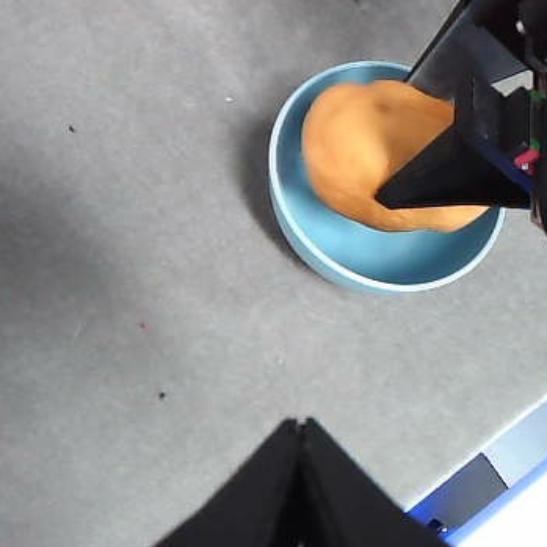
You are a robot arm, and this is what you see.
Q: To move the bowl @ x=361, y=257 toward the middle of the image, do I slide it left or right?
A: left
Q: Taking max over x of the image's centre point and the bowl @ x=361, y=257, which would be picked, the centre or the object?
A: the object
